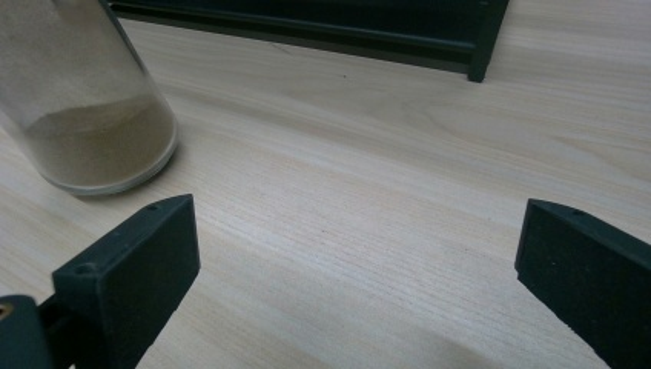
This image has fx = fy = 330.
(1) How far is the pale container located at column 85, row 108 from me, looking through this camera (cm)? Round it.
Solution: I'd say 20 cm.
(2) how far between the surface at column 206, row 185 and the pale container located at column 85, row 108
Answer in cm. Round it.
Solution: Around 9 cm, point to point.
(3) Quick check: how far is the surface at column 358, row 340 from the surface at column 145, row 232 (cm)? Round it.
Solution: It's about 13 cm.
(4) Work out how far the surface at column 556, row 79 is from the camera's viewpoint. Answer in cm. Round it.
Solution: Around 31 cm.
